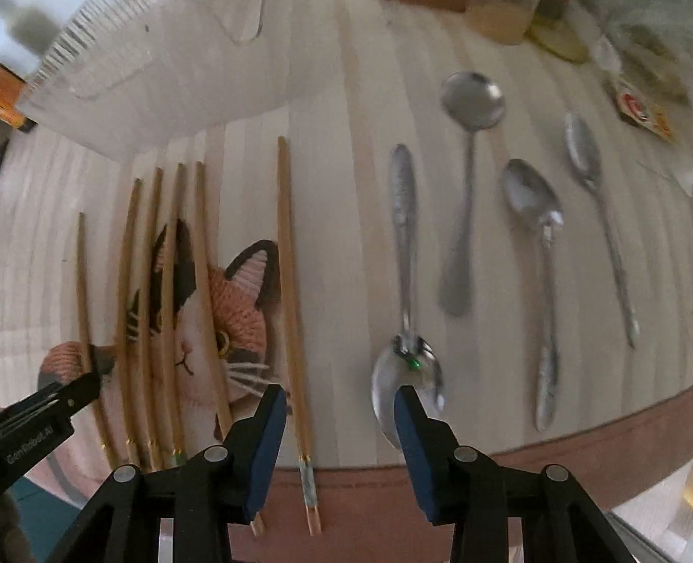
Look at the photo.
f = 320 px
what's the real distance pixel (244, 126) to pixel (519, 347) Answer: Roughly 21.3 centimeters.
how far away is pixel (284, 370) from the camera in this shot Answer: Roughly 15.7 centimeters.
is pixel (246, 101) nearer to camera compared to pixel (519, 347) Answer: No.
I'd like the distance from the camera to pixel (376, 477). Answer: Roughly 14.4 centimeters.
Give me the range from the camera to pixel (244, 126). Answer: Roughly 18.5 centimeters.
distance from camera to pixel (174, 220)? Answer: Roughly 17.7 centimeters.
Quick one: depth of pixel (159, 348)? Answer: Roughly 16.5 centimeters.
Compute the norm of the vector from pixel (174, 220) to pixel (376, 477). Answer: Roughly 19.3 centimeters.
